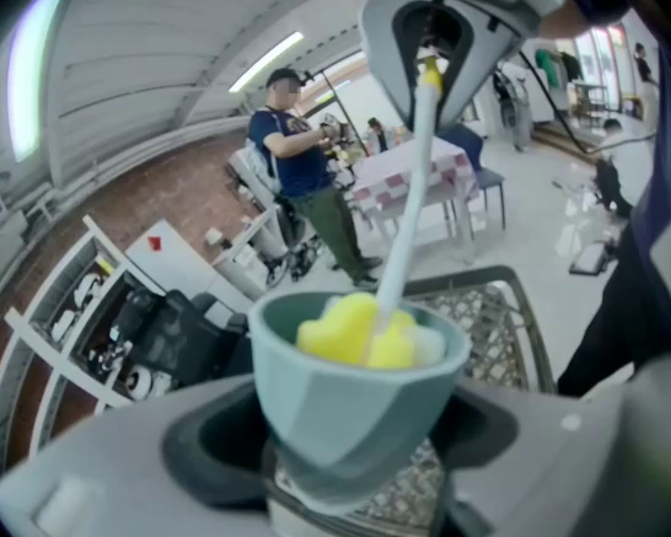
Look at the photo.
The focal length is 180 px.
1. Quick one: depth of the cup at (350, 386), in m? Just the number.
0.041
2. Depth estimate for pixel (472, 215), please. (in m) Just the number.
1.499
3. Tell me whether pixel (467, 150) is closer to the camera than pixel (191, 359).
no
4. Now determine: pixel (192, 202) or pixel (494, 251), which is farther from the camera?
pixel (192, 202)
5. Check which of pixel (472, 183) and pixel (382, 256) is farther from the camera.
pixel (382, 256)
6. Quick check: how far is the cup at (350, 386) from pixel (472, 183), in m? Just the number.
1.057
